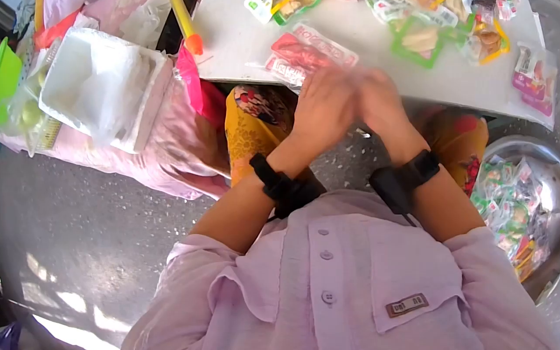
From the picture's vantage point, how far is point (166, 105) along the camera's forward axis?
527 millimetres

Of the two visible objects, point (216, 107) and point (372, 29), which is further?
point (216, 107)

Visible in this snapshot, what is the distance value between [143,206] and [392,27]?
1067 millimetres

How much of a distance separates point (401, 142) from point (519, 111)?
0.299 metres

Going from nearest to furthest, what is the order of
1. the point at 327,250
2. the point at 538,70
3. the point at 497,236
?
the point at 327,250
the point at 538,70
the point at 497,236

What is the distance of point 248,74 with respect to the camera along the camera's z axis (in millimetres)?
451

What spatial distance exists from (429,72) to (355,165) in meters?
0.509

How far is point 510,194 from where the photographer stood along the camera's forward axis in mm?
683

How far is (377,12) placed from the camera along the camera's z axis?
1.331 ft

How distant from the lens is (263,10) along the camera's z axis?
43.3 cm

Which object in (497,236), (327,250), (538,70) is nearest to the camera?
(327,250)

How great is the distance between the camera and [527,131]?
29.43 inches

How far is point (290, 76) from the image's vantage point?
0.420 meters

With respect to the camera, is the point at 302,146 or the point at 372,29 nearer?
the point at 302,146

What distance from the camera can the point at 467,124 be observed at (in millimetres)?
401

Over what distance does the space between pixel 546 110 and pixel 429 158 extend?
1.095 feet

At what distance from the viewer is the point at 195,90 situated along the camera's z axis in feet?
1.533

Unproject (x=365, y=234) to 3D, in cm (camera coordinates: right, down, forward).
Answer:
(9.2, 6.7, 28.0)

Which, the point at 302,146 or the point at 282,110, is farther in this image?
the point at 282,110

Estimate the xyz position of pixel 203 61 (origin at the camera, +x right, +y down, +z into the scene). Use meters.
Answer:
(-0.154, -0.210, 0.466)

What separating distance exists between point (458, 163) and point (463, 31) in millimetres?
255

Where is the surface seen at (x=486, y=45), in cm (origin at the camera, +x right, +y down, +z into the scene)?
(38.9, -24.8, 35.6)

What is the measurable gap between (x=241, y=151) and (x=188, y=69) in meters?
0.194
